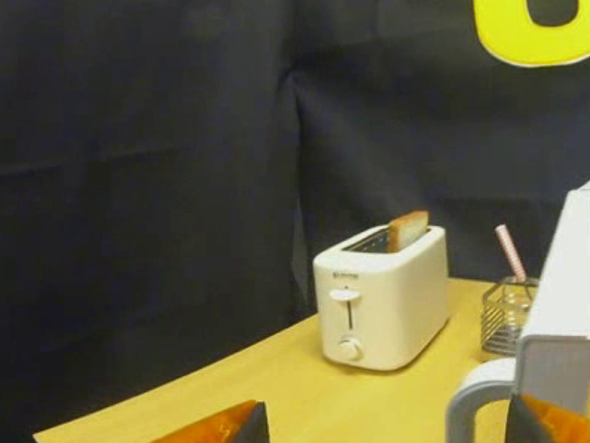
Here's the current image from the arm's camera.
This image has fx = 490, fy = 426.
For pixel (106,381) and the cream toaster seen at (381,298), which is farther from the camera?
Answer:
Pixel (106,381).
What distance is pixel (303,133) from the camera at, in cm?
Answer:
About 108.0 cm.
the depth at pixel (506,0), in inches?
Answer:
About 28.7 in.
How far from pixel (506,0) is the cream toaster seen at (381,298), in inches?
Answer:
About 25.5 in.
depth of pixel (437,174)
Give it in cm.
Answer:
About 89.6 cm.
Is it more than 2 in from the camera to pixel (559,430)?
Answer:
Yes.
